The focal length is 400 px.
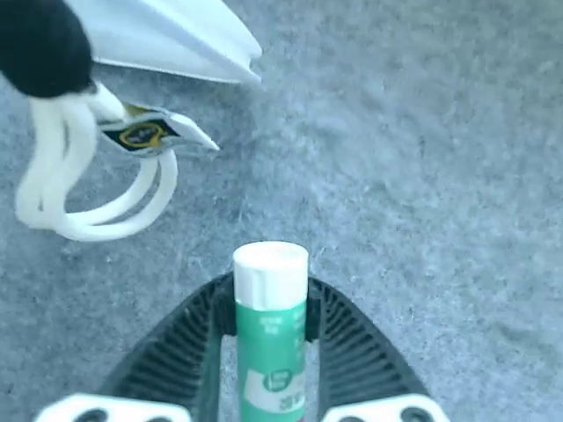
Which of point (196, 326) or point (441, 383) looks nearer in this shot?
point (196, 326)

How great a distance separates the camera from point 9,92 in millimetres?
235

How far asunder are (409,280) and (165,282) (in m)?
0.136

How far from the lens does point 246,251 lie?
12.0cm

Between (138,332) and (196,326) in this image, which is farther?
(138,332)

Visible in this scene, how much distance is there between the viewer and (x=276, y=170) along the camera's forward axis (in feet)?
0.766

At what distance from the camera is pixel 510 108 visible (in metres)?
0.251

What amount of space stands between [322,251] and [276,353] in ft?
0.381

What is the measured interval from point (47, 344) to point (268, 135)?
0.165 metres

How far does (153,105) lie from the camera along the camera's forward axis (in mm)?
238

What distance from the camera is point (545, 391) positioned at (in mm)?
218

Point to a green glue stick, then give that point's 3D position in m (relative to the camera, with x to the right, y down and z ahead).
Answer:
[270, 352], at (-0.007, 0.040, 0.112)

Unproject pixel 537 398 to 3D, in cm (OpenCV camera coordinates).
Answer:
(13.3, 10.3, 21.7)

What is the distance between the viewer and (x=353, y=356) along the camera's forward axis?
92mm

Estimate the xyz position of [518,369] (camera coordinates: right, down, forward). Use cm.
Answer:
(12.4, 8.7, 21.9)

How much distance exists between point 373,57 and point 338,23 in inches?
1.27

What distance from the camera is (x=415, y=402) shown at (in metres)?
0.077

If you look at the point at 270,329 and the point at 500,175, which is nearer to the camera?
the point at 270,329
